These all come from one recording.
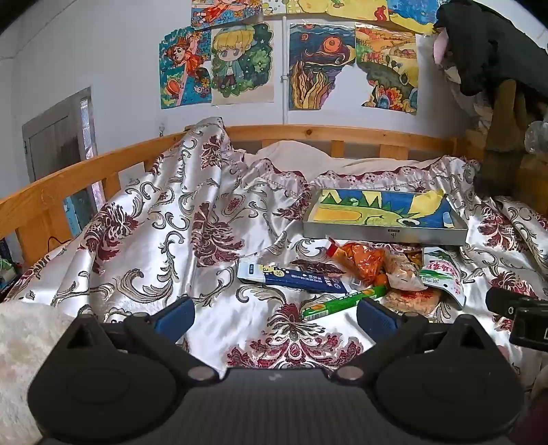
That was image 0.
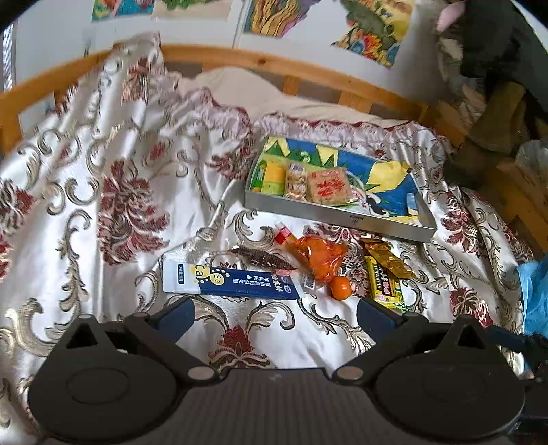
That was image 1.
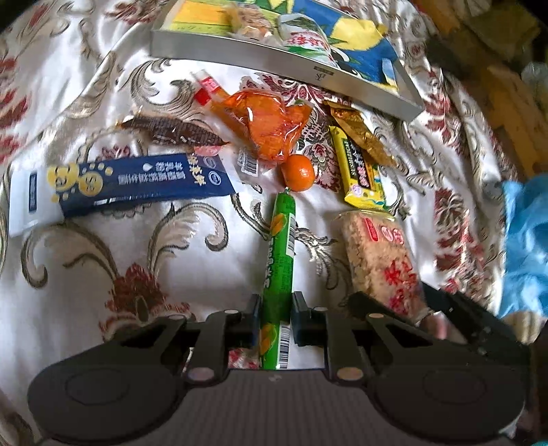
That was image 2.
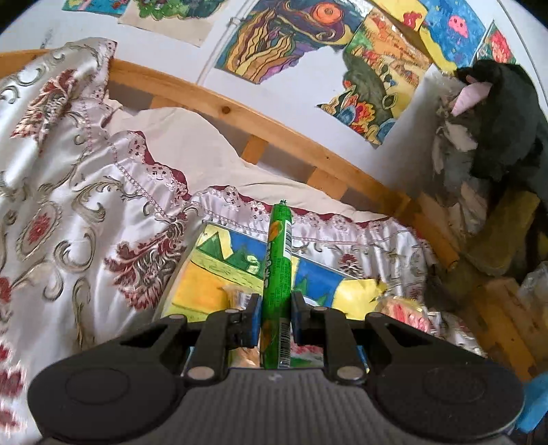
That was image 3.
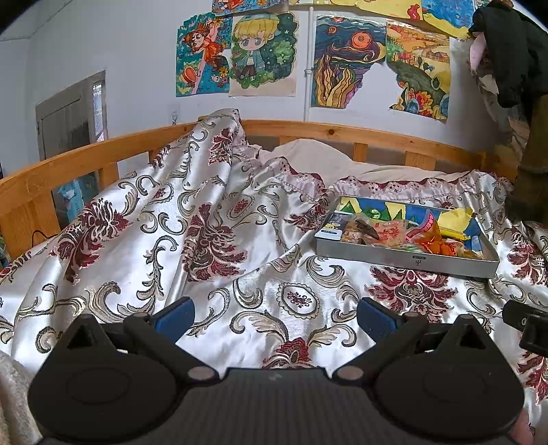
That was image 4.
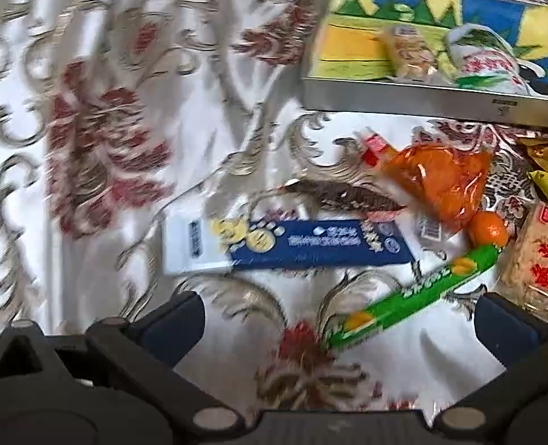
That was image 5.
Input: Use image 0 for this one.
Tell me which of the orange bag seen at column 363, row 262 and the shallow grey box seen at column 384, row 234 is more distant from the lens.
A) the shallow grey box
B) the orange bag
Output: A
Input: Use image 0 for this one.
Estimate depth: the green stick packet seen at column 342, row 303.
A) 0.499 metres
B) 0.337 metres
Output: B
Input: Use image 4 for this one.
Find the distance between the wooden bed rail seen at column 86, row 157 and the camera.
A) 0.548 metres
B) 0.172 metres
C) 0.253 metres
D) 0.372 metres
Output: D
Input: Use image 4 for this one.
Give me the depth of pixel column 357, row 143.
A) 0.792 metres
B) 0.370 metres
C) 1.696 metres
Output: A
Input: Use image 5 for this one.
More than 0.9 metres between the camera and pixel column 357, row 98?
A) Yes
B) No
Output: B
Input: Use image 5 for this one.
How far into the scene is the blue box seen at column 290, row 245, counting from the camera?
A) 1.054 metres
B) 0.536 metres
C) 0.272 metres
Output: C
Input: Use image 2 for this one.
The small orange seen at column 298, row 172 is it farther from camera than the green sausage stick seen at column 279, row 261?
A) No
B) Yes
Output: B
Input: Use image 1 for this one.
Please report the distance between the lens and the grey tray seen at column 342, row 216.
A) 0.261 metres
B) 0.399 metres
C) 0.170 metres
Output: B
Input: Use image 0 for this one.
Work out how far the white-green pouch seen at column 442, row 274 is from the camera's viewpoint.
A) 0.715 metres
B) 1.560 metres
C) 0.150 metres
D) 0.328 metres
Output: D
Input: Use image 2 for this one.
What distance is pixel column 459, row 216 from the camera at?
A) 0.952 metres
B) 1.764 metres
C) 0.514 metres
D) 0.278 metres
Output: D
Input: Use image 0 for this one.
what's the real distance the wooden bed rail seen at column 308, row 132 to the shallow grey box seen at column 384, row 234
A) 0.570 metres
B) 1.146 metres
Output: A
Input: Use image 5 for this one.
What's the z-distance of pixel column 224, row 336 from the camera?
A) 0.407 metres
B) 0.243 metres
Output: B
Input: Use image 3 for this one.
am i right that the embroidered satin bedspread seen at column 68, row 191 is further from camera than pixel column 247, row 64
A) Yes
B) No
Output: B
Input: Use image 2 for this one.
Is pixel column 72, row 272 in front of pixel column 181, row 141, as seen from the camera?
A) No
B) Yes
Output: B
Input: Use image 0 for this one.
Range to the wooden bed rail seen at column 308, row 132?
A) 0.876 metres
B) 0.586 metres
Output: A
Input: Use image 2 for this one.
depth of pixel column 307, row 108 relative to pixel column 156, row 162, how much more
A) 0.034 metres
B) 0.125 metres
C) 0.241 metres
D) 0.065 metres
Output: A
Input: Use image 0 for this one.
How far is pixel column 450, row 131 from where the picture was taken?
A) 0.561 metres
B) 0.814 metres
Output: B
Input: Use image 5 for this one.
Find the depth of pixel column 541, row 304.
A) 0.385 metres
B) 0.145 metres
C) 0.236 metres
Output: C
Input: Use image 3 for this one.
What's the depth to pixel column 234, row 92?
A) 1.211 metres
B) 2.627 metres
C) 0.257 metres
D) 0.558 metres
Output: D
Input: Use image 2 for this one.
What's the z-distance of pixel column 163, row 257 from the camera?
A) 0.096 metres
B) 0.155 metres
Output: B
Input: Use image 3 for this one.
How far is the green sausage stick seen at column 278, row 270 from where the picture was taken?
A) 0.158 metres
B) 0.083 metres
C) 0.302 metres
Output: A
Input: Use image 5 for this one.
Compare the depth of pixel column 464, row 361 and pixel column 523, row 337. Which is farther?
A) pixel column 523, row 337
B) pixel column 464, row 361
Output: B
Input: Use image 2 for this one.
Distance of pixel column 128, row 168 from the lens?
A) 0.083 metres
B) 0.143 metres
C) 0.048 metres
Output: B
